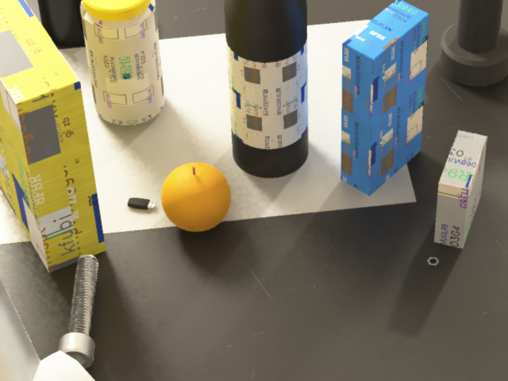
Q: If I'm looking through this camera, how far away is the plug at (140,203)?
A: 148 centimetres
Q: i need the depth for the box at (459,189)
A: 138 centimetres
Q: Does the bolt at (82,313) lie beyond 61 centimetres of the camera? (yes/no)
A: yes
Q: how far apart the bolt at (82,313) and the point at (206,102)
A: 32 centimetres
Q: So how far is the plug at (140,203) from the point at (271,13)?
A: 24 centimetres
